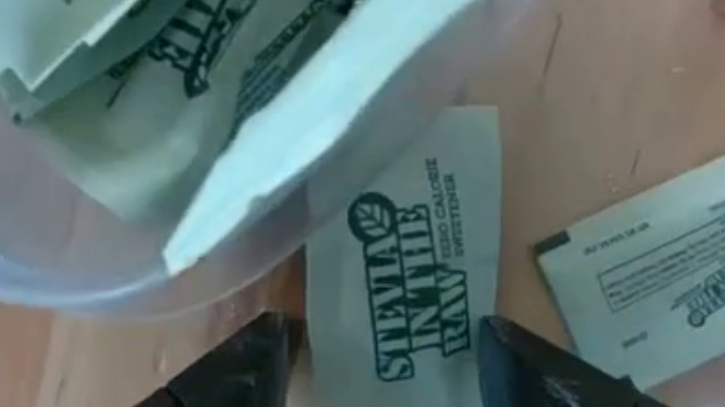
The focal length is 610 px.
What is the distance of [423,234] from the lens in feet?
0.348

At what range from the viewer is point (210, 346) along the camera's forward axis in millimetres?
105

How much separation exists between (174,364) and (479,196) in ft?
0.201

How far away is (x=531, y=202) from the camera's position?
11.0 cm

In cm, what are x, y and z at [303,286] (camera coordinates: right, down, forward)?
(-1.1, 1.5, 10.7)

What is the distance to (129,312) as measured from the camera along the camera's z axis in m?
0.103

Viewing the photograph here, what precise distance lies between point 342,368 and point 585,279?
46 mm

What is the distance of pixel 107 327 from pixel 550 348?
74 millimetres

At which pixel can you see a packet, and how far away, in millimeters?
(412,282), 106 millimeters

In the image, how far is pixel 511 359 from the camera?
9.1 cm

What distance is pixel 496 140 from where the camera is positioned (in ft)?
0.355

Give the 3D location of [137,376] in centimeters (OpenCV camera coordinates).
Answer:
(-4.0, 3.1, 10.4)

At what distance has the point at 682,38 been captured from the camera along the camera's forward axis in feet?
0.370

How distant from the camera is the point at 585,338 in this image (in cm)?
11.0

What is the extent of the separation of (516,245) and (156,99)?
69 mm
